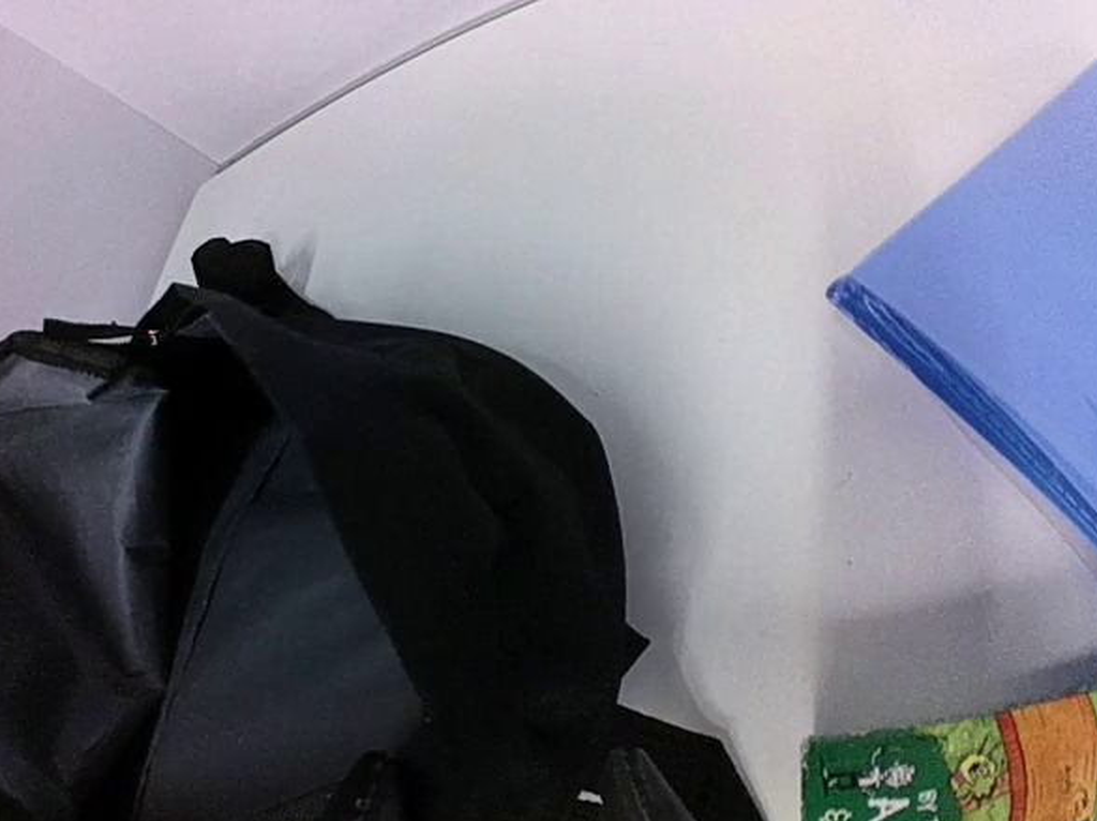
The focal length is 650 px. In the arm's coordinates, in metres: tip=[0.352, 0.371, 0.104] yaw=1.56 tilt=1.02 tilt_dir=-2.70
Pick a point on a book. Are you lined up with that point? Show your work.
Book: at (987, 806)
Going straight down, the gripper lands at: (717, 738)
Offset right in the picture ≈ 0.075 m
Offset up in the picture ≈ -0.024 m
Picture right, in the arm's axes = (cos(yaw), sin(yaw)) = (cos(1.56), sin(1.56)) = (0.011, 1.000)
Picture up, in the arm's axes = (-sin(yaw), cos(yaw)) = (-1.000, 0.011)
Move = offset right × picture right + offset up × picture up = 0.075 × (0.011, 1.000) + (-0.024) × (-1.000, 0.011) = (0.025, 0.075) m
Target = tip + move = (0.352, 0.371) + (0.025, 0.075) = (0.377, 0.446) m
Length of the move = √(0.025² + 0.075²) = 0.079 m
Lined up (within 0.02 m)? 0.079 ≥ 0.02, so no
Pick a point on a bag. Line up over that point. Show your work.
Bag: at (274, 628)
Going straight down, the gripper lands at: (717, 738)
Offset right in the picture ≈ -0.165 m
Offset up in the picture ≈ 0.041 m
Picture right, in the arm's axes = (cos(yaw), sin(yaw)) = (cos(1.56), sin(1.56)) = (0.011, 1.000)
Picture up, in the arm's axes = (-sin(yaw), cos(yaw)) = (-1.000, 0.011)
Move = offset right × picture right + offset up × picture up = -0.165 × (0.011, 1.000) + 0.041 × (-1.000, 0.011) = (-0.043, -0.165) m
Target = tip + move = (0.352, 0.371) + (-0.043, -0.165) = (0.309, 0.206) m
Length of the move = √((-0.043)² + (-0.165)²) = 0.171 m
Already lined up (within 0.02 m)? 0.171 ≥ 0.02, so no
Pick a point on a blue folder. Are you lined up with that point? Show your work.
Blue folder: at (992, 295)
Going straight down, the gripper lands at: (717, 738)
Offset right in the picture ≈ 0.099 m
Offset up in the picture ≈ 0.095 m
Picture right, in the arm's axes = (cos(yaw), sin(yaw)) = (cos(1.56), sin(1.56)) = (0.011, 1.000)
Picture up, in the arm's axes = (-sin(yaw), cos(yaw)) = (-1.000, 0.011)
Move = offset right × picture right + offset up × picture up = 0.099 × (0.011, 1.000) + 0.095 × (-1.000, 0.011) = (-0.094, 0.100) m
Target = tip + move = (0.352, 0.371) + (-0.094, 0.100) = (0.258, 0.471) m
Length of the move = √((-0.094)² + 0.100²) = 0.137 m
Lined up (within 0.02 m)? 0.137 ≥ 0.02, so no
